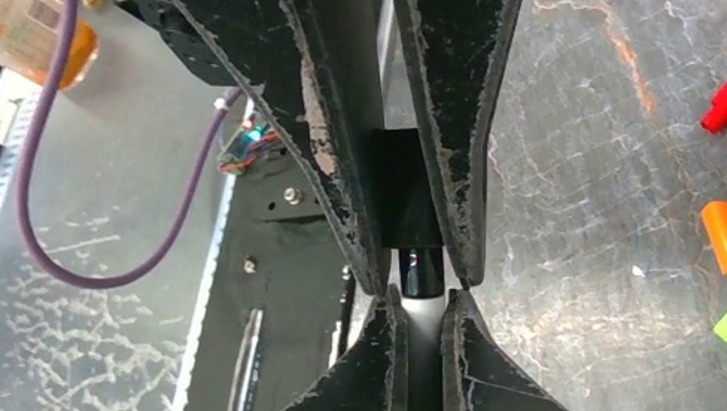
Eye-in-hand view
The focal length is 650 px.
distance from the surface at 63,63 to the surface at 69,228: 25.9 centimeters.
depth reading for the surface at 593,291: 28.6 centimeters.
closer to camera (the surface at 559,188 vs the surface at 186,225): The surface at 559,188.
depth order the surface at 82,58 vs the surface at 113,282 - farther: The surface at 82,58.
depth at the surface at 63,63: 36.6 centimeters.
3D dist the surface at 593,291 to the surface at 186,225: 30.9 centimeters.
